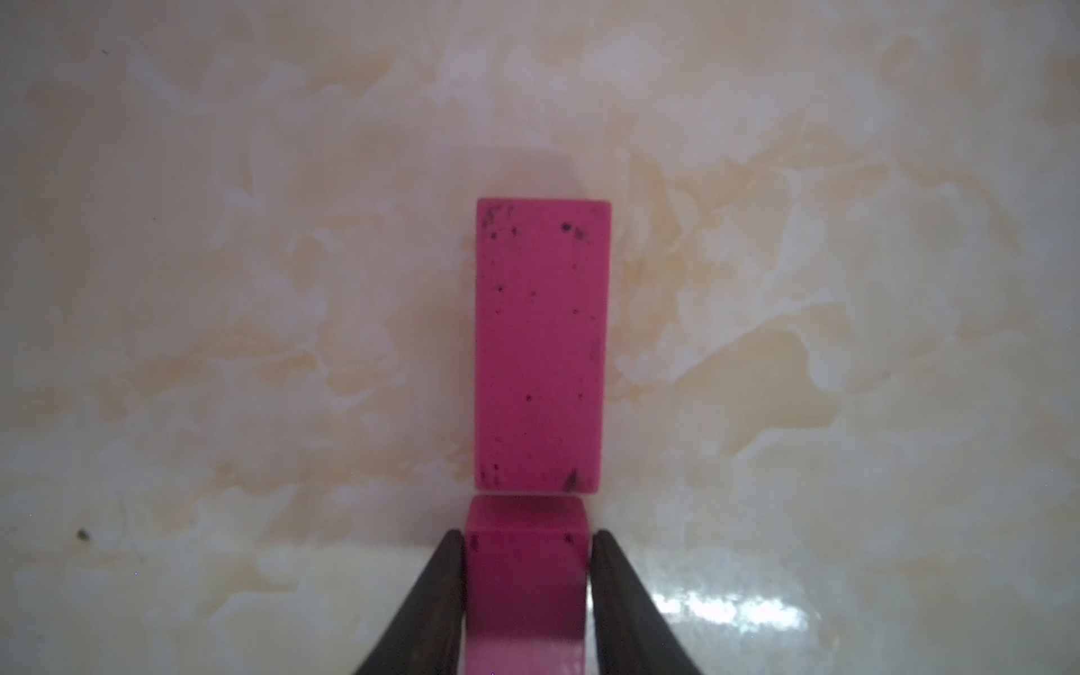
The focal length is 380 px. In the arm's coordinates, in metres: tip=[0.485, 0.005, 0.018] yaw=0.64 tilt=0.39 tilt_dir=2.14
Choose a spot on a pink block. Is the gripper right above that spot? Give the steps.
Pink block: at (541, 240)
Spot straight below the gripper: (529, 549)
Offset right in the image ≈ 0.003 m
Offset up in the image ≈ 0.070 m
Image right, in the arm's axes = (cos(yaw), sin(yaw)) = (cos(0.64), sin(0.64)) = (0.802, 0.597)
Image up, in the arm's axes = (-sin(yaw), cos(yaw)) = (-0.597, 0.802)
Move = offset right × image right + offset up × image up = 0.003 × (0.802, 0.597) + 0.070 × (-0.597, 0.802) = (-0.039, 0.058) m
Goal = tip + move = (0.485, 0.005) + (-0.039, 0.058) = (0.446, 0.063) m
Length of the move = √((-0.039)² + 0.058²) = 0.070 m
Lined up (within 0.02 m)? 0.070 ≥ 0.02, so no
